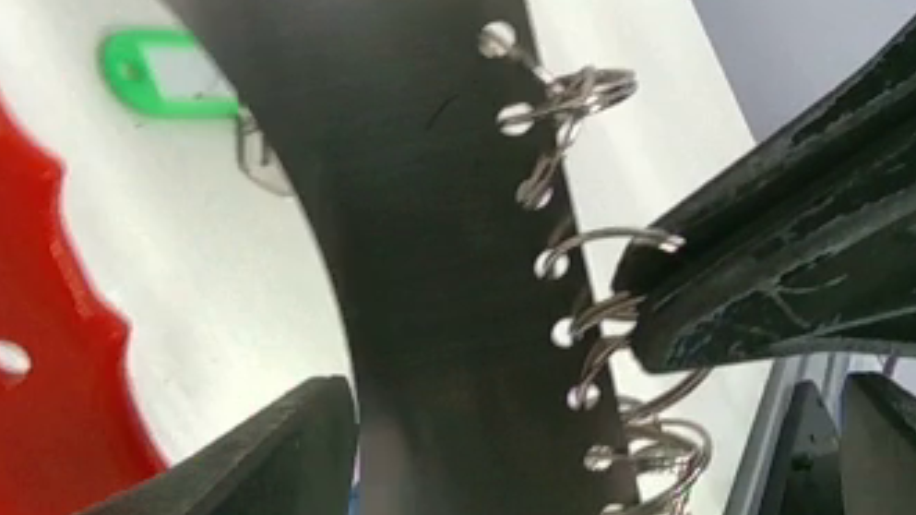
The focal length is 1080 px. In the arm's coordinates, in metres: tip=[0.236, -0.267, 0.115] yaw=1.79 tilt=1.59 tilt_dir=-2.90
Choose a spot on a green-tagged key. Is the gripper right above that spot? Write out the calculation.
Green-tagged key: at (159, 70)
Spot straight below the gripper: (591, 395)
Offset right in the image: about -0.024 m
Offset up in the image: about 0.118 m
Image right, in the arm's axes = (cos(yaw), sin(yaw)) = (cos(1.79), sin(1.79)) = (-0.217, 0.976)
Image up, in the arm's axes = (-sin(yaw), cos(yaw)) = (-0.976, -0.217)
Move = offset right * image right + offset up * image up = -0.024 * (-0.217, 0.976) + 0.118 * (-0.976, -0.217) = (-0.110, -0.049) m
Goal = tip + move = (0.236, -0.267) + (-0.110, -0.049) = (0.126, -0.316) m
Length of the move = sqrt((-0.110)^2 + (-0.049)^2) = 0.120 m
Lined up (within 0.02 m)? 0.120 >= 0.02, so no
